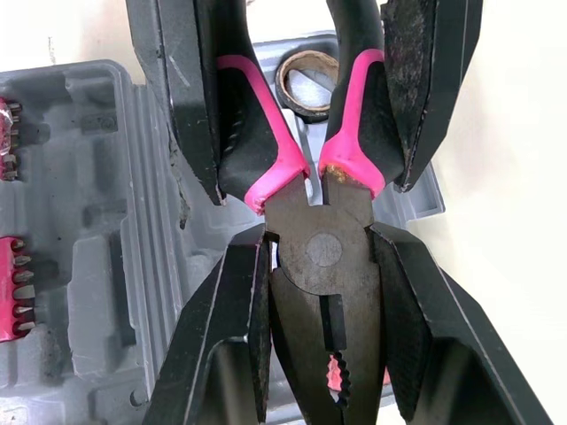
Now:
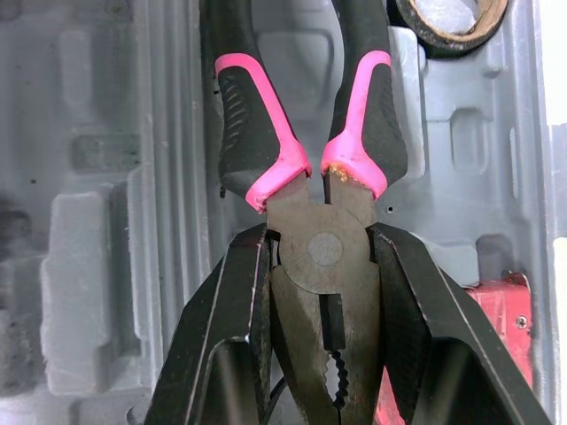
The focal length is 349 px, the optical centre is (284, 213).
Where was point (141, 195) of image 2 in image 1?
[129, 233]
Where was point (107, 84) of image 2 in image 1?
[104, 170]
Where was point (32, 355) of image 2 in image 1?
[61, 356]
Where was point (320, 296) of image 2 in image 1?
moved
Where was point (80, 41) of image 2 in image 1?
[86, 148]
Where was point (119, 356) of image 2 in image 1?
[121, 348]
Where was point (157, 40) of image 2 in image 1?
[132, 139]
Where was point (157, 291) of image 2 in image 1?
[143, 294]
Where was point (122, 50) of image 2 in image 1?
[112, 149]
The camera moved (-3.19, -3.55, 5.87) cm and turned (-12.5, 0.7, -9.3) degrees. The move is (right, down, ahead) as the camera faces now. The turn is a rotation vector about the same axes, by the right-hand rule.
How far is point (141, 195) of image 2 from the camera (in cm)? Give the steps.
Match in image 1: (129, 233)
Lens distortion: small
Without the rotation = (129, 233) rotated by (12.5, -0.7, 9.3) degrees = (126, 130)
Disparity in y = 130 - 195 = -65 px
Pixels from centre = 130 - 213 = -83 px
Depth = (focal length * move down - pixels from centre * move ahead) / disparity = (349 * (-3.55) - (-83) * 5.87) / (-65) = (-1238.95 - (-487.21)) / (-65) = -751.74 / (-65) = 11.6 cm
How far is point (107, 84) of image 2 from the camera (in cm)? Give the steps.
Match in image 1: (104, 170)
Lens distortion: small
Without the rotation = (104, 170) rotated by (12.5, -0.7, 9.3) degrees = (103, 57)
Disparity in y = 57 - 84 = -27 px
Pixels from centre = 57 - 213 = -156 px
Depth = (focal length * move down - pixels from centre * move ahead) / disparity = (349 * (-3.55) - (-156) * 5.87) / (-27) = (-1238.95 - (-915.72)) / (-27) = -323.23 / (-27) = 12.0 cm
